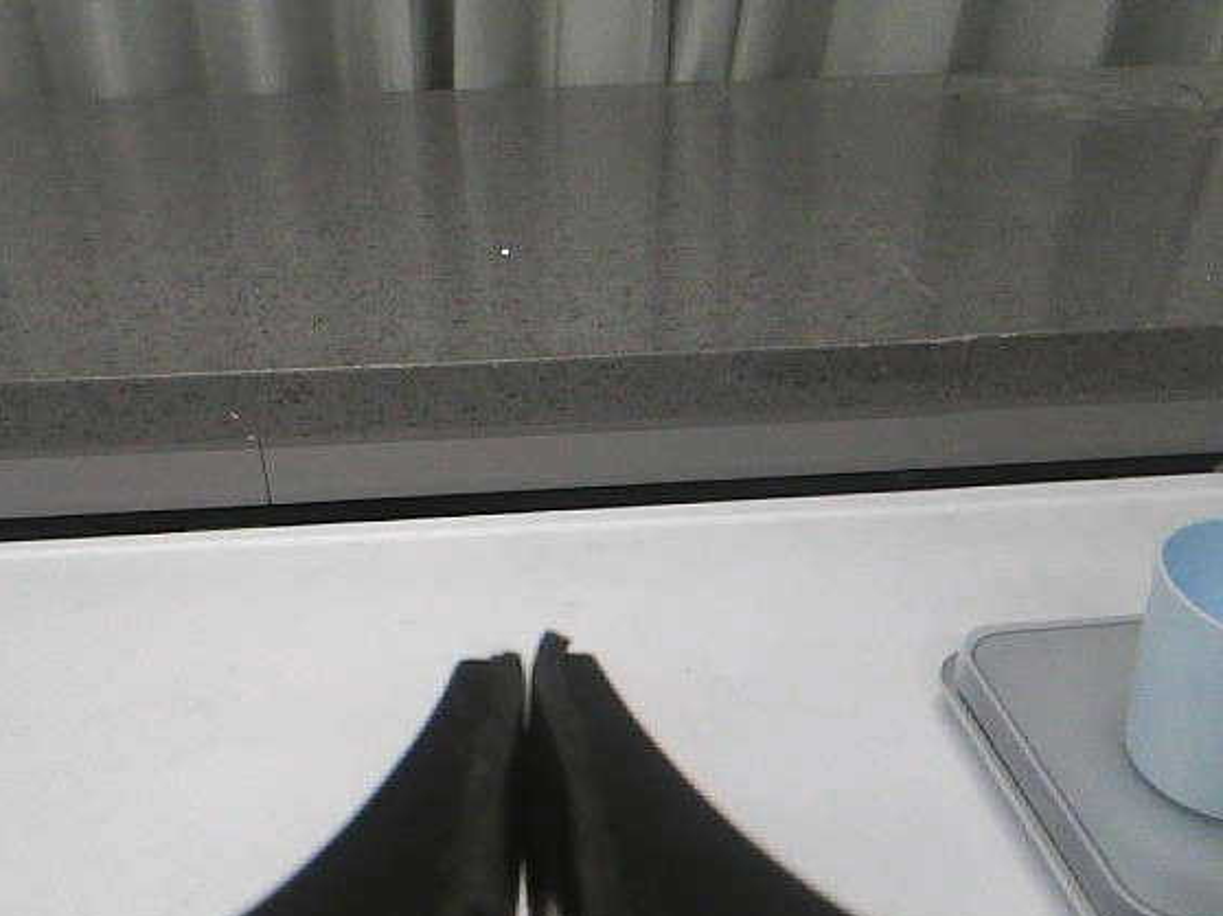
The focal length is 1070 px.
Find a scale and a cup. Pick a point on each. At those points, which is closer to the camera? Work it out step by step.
Scale: pixel (1039, 691), depth: about 42.3 cm
Cup: pixel (1175, 695), depth: about 35.7 cm
Depths: 35.7 < 42.3
Closer to the camera: cup
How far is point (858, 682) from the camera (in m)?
0.48
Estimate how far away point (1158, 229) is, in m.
0.70
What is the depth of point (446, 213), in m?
0.75
